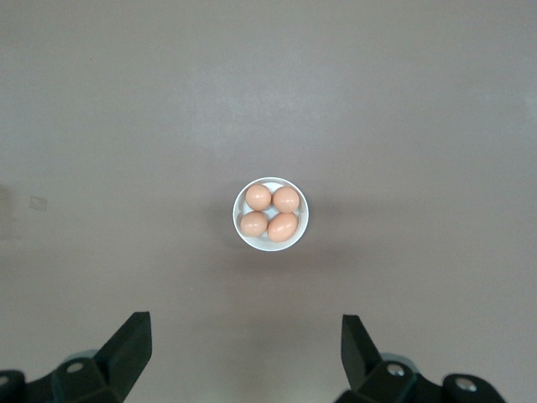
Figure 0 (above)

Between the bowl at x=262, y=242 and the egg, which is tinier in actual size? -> egg
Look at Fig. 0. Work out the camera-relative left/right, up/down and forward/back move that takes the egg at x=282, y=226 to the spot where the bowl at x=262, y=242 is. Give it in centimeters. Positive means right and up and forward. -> [-3.1, -2.8, +3.1]
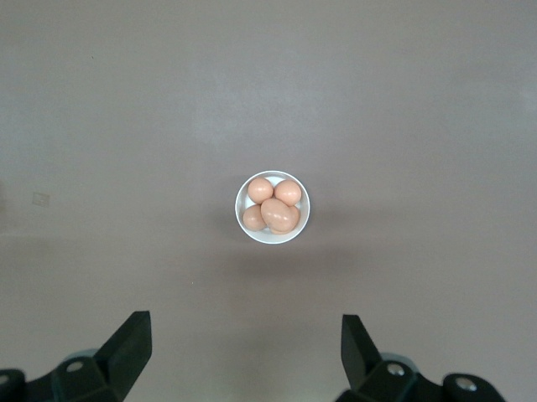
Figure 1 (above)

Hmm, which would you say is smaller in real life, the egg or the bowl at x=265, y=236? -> egg
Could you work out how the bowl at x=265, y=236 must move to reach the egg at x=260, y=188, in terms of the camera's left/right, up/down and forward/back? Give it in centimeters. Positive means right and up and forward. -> [-0.7, +7.8, -2.5]
